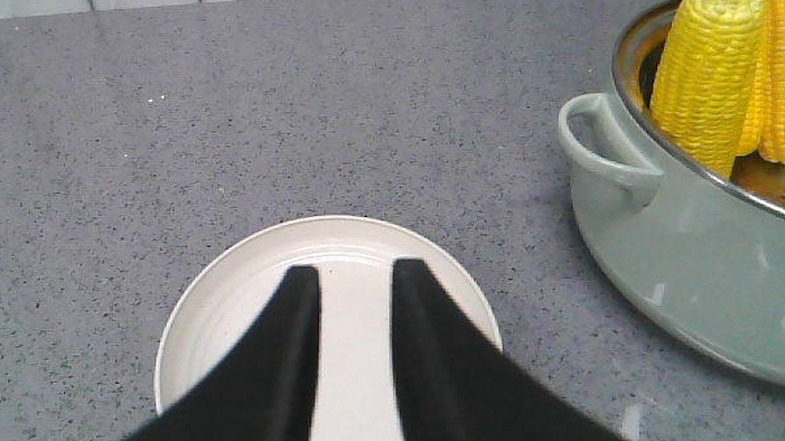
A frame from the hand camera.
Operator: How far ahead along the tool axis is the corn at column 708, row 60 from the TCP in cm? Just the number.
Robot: 21.1
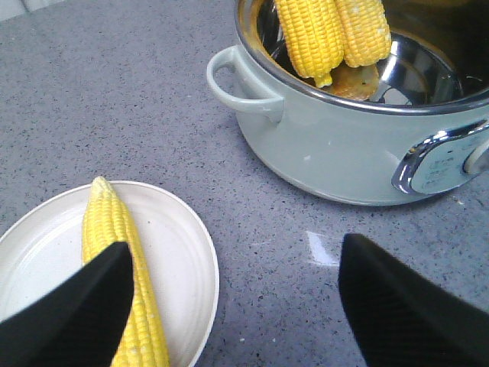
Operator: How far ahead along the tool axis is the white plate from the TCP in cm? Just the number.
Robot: 18.9
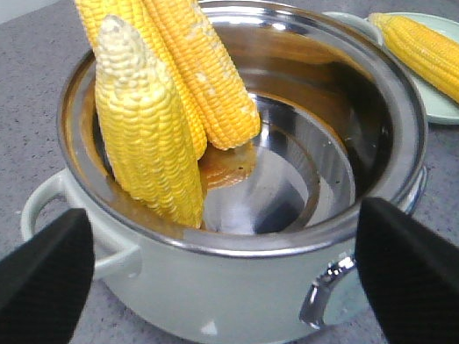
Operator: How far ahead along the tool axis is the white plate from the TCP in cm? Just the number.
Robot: 33.5
